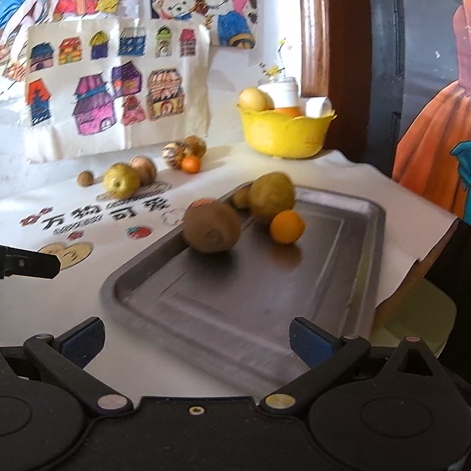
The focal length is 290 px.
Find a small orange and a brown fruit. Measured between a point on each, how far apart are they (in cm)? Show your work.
Small orange: at (288, 227), depth ≈ 26.9 cm
Brown fruit: at (211, 226), depth ≈ 25.3 cm
Difference across the image ≈ 7.6 cm
Depth difference = 26.9 − 25.3 = 1.6 cm
Total distance = √(difference across the image² + depth difference²) = √(7.6² + 1.6²) = 7.8 cm
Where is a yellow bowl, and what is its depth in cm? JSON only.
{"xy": [275, 134], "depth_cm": 48.4}
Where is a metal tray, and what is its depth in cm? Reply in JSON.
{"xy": [222, 312], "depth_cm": 21.5}
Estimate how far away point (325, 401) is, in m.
0.05
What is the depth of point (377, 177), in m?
0.46
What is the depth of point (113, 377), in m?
0.17
